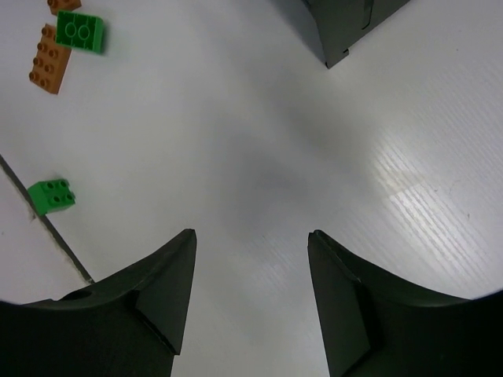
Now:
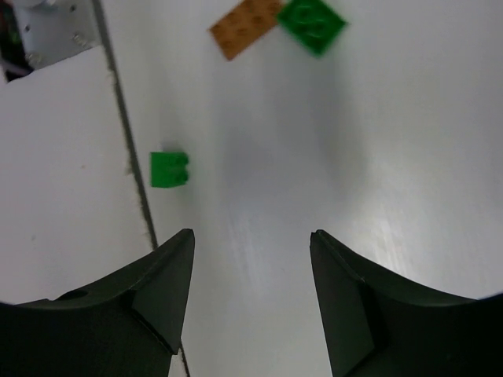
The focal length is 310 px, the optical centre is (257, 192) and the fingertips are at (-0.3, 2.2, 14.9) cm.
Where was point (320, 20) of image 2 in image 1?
[82, 26]
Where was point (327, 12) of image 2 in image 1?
[84, 18]
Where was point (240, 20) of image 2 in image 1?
[42, 60]
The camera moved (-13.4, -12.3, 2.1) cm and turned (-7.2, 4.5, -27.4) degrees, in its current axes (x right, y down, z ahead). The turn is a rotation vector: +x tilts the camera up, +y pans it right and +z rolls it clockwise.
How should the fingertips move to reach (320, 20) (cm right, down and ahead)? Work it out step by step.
In image 1: (82, 26)
Lens distortion: small
With the camera's turn undone = (82, 26) rotated by (7.2, -4.5, 27.4) degrees = (152, -115)
Parallax in x = 152 − 320 = -168 px
Pixels from centre = 152 − 257 = -105 px
Depth = (focal length × move right − pixels from centre × move ahead) ÷ parallax = (310 × (-13.4) − (-105) × 2.1) ÷ (-168) = (-4154 − (-220.5)) ÷ (-168) = -3933.5 ÷ (-168) = 23.4 cm
Right of the camera = (x − centre x) × depth ÷ focal length = (320 − 257) × 23.4 ÷ 310 = 4.8 cm
Down from the camera = (y − centre y) × depth ÷ focal length = (20 − 192) × 23.4 ÷ 310 = -13.0 cm
From the fingertips = (right, down, depth) − fingertips = (4.8, -13.0, 23.4) − (-0.3, 2.2, 14.9) = (5.1, -15.2, 8.5) cm
Between the fingers? no
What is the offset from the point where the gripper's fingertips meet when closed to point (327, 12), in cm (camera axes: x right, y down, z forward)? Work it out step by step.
In image 1: (84, 18)
Lens distortion: small
With the camera's turn undone = (84, 18) rotated by (7.2, -4.5, 27.4) degrees = (158, -122)
Parallax in x = 158 − 327 = -169 px
Pixels from centre = 158 − 257 = -99 px
Depth = (focal length × move right − pixels from centre × move ahead) ÷ parallax = (310 × (-13.4) − (-99) × 2.1) ÷ (-169) = (-4154 − (-207.9)) ÷ (-169) = -3946.1 ÷ (-169) = 23.3 cm
Right of the camera ≈ 5.3 cm
Down from the camera ≈ -13.7 cm
From the fingertips = (right, down, depth) − fingertips = (5.3, -13.7, 23.3) − (-0.3, 2.2, 14.9) = (5.6, -15.9, 8.4) cm
Between the fingers? no
